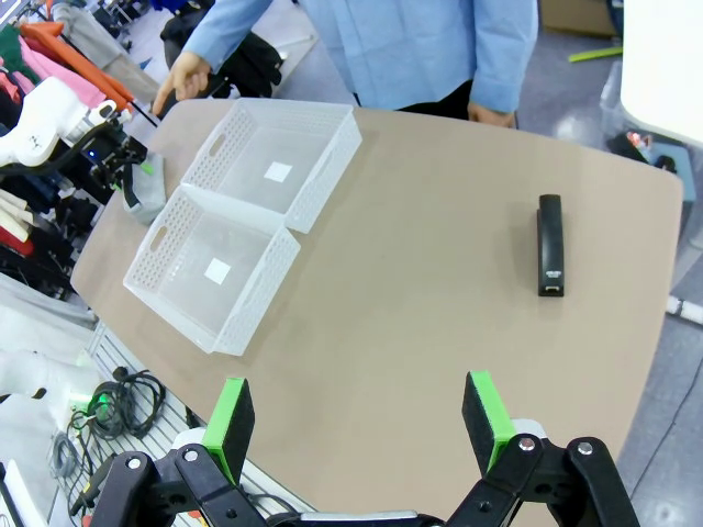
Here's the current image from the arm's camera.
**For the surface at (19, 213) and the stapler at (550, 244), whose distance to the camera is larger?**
surface at (19, 213)

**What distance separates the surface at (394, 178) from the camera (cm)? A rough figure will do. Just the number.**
59

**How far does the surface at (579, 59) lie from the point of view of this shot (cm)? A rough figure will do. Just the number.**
160

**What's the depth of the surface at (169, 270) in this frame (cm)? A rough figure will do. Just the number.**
71

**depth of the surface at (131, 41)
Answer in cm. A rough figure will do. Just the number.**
392

